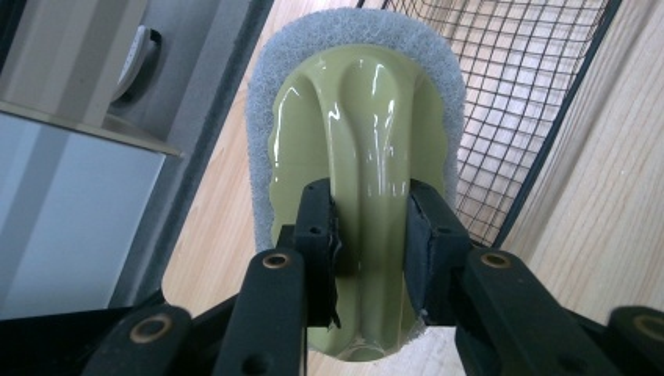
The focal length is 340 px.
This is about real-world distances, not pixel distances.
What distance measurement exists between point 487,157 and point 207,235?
0.337m

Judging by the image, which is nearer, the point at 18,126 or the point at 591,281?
the point at 591,281

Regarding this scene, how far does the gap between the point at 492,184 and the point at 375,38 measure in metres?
0.214

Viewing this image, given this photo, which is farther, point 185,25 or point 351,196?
point 185,25

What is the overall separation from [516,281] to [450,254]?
1.5 cm

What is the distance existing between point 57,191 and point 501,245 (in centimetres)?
134.5

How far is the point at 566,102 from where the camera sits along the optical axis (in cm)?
25.4

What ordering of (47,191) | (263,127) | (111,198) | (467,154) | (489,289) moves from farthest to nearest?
(111,198)
(47,191)
(467,154)
(263,127)
(489,289)

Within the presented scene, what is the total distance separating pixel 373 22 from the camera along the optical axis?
9.9 centimetres

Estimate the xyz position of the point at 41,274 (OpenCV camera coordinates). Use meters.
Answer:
(-1.003, 0.299, 1.162)

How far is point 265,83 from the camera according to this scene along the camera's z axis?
0.112 metres

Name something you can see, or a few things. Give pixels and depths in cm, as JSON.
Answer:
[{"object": "scrubber", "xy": [364, 118], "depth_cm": 9.2}, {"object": "basket", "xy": [517, 101], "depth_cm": 27.4}]

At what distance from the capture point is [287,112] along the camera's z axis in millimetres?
106

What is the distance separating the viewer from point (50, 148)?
3.485ft

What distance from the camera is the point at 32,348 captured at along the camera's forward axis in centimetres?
89.7

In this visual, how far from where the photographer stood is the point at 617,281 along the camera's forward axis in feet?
0.749

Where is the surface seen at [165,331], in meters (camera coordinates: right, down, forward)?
(-0.028, 0.024, 0.056)

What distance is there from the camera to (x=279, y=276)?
0.216 feet
